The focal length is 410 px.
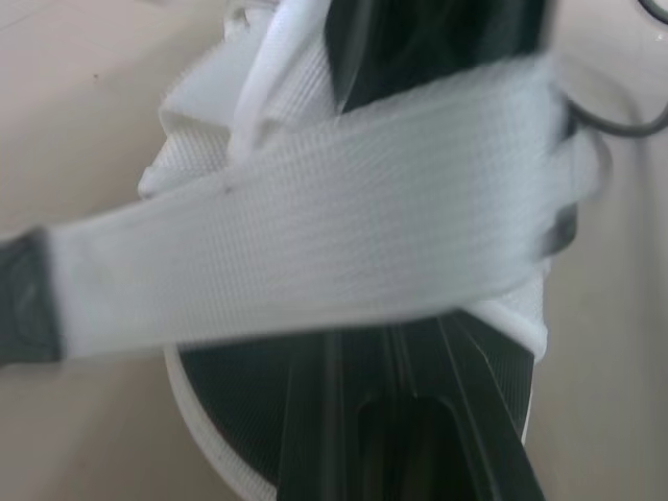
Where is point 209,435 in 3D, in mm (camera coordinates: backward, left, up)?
(-82, 25, -37)

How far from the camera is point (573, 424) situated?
107mm

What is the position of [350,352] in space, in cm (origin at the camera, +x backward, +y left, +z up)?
(-6.2, -0.2, -1.5)

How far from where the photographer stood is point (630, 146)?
0.626ft

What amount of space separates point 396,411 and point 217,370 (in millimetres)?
37

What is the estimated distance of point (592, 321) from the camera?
5.05 inches

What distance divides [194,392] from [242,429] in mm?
12

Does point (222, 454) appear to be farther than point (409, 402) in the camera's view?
Yes

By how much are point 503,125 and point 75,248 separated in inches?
3.04

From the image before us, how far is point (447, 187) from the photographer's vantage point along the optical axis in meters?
0.066

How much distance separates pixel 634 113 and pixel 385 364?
0.716ft

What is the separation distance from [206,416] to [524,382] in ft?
0.230

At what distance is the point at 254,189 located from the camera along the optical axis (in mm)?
62

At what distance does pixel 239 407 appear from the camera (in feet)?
0.260

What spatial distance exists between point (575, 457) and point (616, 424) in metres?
0.017

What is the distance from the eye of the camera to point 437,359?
61 mm

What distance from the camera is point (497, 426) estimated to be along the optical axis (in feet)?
0.183

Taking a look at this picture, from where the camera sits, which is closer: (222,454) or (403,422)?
(403,422)

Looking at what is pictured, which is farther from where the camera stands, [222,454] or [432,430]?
[222,454]

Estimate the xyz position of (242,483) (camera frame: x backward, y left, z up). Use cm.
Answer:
(-8.1, 1.8, -4.6)

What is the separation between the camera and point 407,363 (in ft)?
0.198
